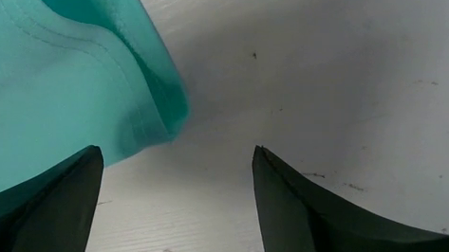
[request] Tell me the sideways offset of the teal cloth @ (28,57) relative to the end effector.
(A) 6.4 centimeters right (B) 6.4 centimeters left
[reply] (B)
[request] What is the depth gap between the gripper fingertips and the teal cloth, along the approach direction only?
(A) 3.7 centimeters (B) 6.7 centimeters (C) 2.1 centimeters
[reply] (A)
